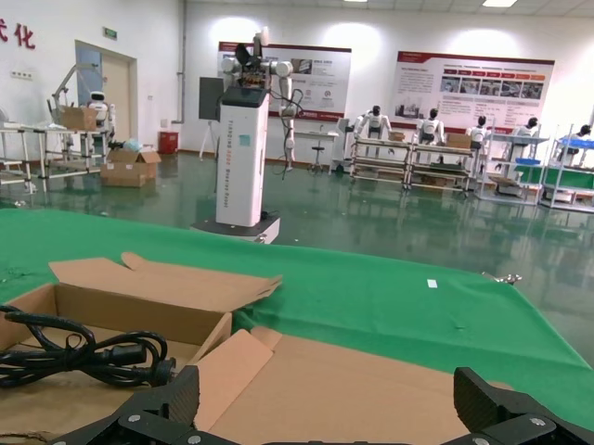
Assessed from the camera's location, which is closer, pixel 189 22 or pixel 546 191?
pixel 546 191

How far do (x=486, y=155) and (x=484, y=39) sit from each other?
1959 mm

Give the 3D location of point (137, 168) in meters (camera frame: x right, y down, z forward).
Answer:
(-2.123, -0.744, 4.770)

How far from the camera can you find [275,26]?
6.376 meters

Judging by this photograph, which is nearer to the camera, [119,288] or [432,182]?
[119,288]

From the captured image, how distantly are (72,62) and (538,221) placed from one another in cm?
672.0

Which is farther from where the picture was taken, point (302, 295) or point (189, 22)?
point (189, 22)

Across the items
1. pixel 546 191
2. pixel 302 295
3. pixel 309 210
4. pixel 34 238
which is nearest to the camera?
pixel 302 295

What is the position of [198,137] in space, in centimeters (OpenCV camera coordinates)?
(-196.1, -169.4, 706.2)

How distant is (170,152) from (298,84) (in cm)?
276.3

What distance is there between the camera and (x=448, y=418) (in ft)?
1.188

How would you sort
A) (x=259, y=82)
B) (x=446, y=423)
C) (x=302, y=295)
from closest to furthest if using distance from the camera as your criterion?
(x=446, y=423)
(x=302, y=295)
(x=259, y=82)

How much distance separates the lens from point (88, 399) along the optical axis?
355 millimetres

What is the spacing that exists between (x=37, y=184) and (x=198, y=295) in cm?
487.0

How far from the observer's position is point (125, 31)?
5743 millimetres

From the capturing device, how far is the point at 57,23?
4.779m

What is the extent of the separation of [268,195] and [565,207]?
4.448 meters

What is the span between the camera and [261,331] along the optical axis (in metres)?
0.479

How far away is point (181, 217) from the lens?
3.672 meters

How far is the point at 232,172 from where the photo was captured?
254.2 centimetres

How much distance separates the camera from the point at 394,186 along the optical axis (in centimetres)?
599.1

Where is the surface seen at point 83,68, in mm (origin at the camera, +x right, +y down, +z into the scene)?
(-3097, -2259, 5181)

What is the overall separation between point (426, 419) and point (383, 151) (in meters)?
6.183
